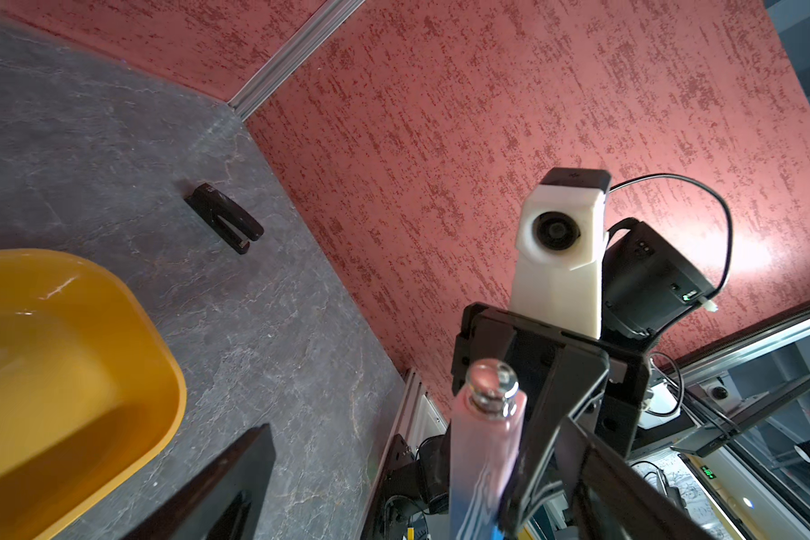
From the fingertips, the distance to the glossy yellow plastic box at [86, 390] comes to 31.6 cm.
